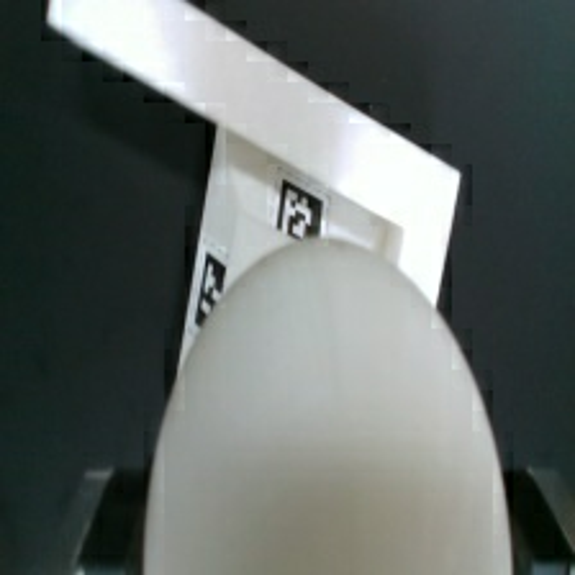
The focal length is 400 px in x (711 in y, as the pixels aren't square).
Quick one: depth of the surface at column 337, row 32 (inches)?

7.7

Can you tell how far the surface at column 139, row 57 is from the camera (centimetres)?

15.8

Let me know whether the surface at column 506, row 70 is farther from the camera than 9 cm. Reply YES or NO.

YES

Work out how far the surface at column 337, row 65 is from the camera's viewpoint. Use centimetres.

19.6

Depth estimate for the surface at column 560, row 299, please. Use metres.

0.217

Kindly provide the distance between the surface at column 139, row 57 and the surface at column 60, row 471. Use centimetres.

12.3

